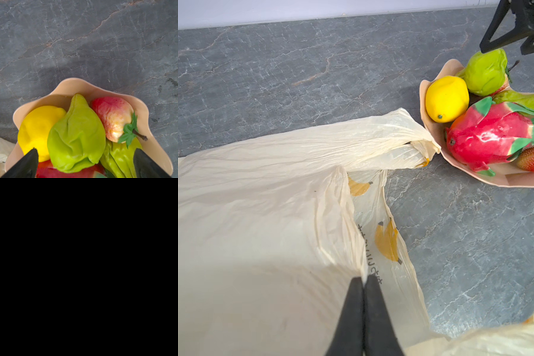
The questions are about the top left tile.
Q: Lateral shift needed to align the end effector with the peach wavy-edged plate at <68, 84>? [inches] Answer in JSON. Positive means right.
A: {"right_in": -0.9}
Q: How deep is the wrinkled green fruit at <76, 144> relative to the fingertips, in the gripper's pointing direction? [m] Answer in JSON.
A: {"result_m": 0.006}
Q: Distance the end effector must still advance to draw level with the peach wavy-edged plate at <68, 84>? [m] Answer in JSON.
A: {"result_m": 0.080}
